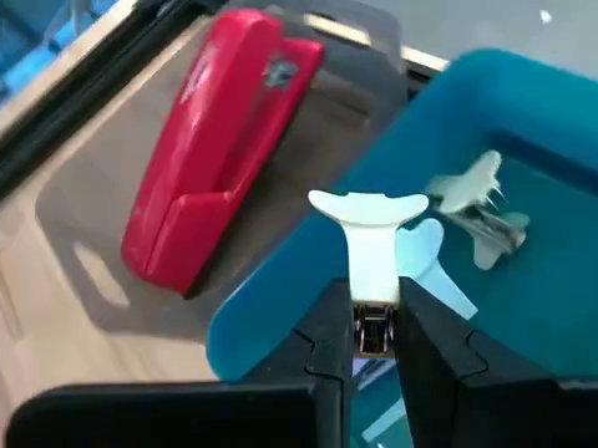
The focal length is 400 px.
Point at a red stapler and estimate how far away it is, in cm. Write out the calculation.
Location: (253, 69)
Edge pixels: (165, 124), (256, 174)
Size in pixels = sqrt((256 - 165)^2 + (174 - 124)^2) = 104 px
Physical size: about 5.8 cm
Depth = focal length * physical size / size in pixels = 400 * 5.8 / 104 = 22.3 cm
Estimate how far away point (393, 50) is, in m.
0.204
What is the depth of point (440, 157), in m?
0.211
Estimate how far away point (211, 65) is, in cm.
21.8
